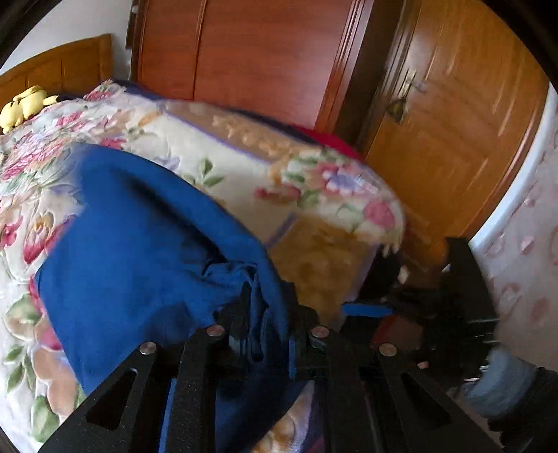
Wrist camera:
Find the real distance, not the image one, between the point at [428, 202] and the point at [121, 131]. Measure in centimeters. Best guess: 140.8 centimetres.
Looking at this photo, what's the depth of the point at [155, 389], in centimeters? About 4.9 centimetres.
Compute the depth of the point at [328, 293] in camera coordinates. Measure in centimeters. Depth: 29.7 centimetres.
